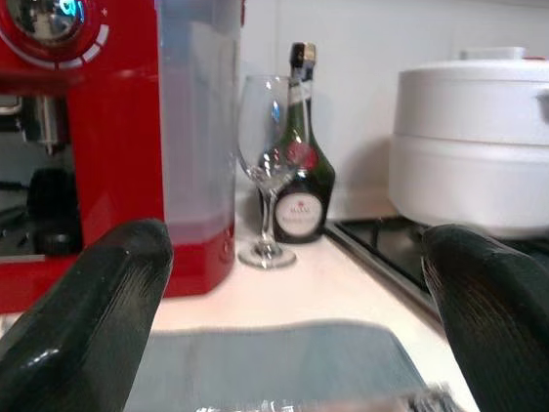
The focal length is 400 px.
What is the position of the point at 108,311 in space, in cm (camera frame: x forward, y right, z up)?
(6.4, -2.7, -1.7)

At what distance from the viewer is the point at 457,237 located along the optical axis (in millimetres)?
89

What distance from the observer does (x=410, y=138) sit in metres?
0.44

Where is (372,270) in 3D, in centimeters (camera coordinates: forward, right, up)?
(42.8, 10.4, -6.9)

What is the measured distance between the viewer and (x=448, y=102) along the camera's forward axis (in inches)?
15.69

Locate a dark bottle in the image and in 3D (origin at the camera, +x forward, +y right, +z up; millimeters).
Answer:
[298,156], at (466, 27, 57)

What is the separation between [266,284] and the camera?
389 millimetres

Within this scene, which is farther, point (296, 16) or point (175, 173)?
point (296, 16)

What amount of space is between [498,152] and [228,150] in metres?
0.26

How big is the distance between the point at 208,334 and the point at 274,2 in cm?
43.1

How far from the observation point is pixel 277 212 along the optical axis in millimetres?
480

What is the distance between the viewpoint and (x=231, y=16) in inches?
13.26

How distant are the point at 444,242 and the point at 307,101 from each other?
41.6 centimetres

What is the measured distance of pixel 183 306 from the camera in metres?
0.34

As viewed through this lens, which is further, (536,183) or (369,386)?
(536,183)

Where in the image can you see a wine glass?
[266,167]

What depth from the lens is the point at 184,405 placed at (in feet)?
0.72

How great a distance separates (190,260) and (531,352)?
313 millimetres

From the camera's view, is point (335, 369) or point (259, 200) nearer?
point (335, 369)
